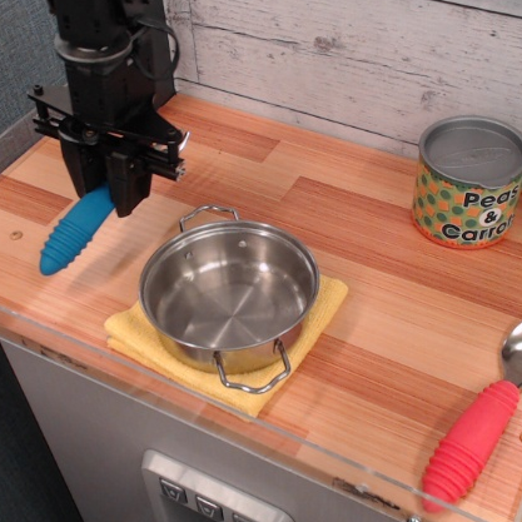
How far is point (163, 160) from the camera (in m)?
0.44
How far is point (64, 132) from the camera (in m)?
0.45
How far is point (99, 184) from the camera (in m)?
0.48
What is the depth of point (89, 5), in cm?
38.0
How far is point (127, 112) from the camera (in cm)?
43.5
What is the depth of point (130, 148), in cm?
43.8
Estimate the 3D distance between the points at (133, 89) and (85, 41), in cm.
4.5
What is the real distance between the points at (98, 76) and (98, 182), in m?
0.09
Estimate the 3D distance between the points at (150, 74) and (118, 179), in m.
0.06
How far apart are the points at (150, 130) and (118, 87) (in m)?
0.03
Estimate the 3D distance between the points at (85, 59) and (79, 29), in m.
0.01
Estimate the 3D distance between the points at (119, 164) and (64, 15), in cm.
8.8
